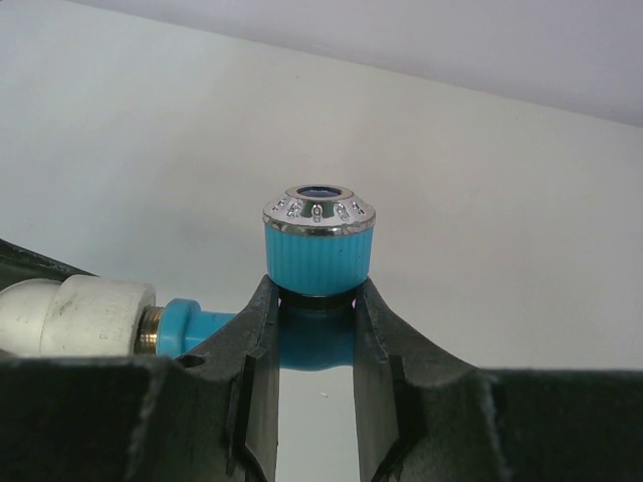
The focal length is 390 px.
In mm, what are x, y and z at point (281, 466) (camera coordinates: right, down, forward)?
(-37, 197, 340)

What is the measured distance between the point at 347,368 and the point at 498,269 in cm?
22.1

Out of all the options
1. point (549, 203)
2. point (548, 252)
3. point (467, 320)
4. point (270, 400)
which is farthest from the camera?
point (549, 203)

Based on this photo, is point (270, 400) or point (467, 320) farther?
point (467, 320)

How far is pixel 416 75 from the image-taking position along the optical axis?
25.75 inches

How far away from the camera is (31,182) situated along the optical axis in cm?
46.7

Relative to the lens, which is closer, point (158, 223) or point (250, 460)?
point (250, 460)

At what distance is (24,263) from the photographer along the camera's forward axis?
0.496 ft

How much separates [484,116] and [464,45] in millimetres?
112

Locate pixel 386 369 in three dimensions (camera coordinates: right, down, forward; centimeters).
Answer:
(1.1, 2.3, 7.0)

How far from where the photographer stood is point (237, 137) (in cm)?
53.7

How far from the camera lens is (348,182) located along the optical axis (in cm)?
51.4

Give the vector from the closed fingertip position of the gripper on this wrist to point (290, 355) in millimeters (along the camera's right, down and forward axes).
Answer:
(-10, 22, -17)

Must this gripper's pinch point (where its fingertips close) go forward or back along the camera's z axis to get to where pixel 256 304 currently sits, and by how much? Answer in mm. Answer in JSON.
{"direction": "back", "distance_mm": 37}

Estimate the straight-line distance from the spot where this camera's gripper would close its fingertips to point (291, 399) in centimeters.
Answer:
25.9

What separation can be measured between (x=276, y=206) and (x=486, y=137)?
1.787 ft

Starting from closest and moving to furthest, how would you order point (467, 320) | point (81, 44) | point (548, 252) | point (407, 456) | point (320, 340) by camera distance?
point (407, 456), point (320, 340), point (467, 320), point (548, 252), point (81, 44)

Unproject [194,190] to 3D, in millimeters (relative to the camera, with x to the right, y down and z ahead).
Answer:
(-161, -62, 484)

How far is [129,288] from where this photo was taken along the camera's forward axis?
5.89 inches

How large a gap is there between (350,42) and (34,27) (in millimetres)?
505

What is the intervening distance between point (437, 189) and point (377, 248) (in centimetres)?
13.1

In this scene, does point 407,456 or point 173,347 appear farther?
point 173,347

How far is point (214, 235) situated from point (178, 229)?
4.2cm

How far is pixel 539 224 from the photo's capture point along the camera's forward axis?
0.51 m

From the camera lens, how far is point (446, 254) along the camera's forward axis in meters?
0.47

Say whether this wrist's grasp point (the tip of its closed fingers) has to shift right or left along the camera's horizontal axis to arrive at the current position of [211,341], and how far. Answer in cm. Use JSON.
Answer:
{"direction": "left", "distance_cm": 2.3}

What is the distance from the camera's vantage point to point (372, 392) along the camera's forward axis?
0.281ft
